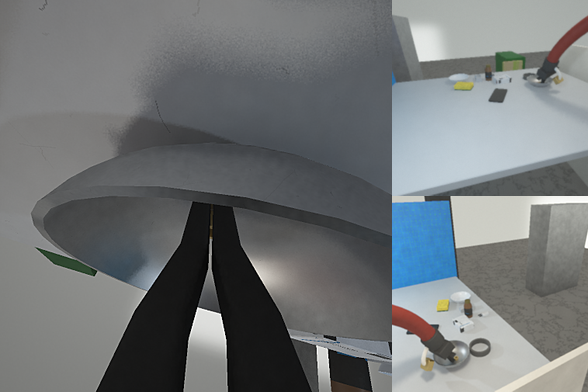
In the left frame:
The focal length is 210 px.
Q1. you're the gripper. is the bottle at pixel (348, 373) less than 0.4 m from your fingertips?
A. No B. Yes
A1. B

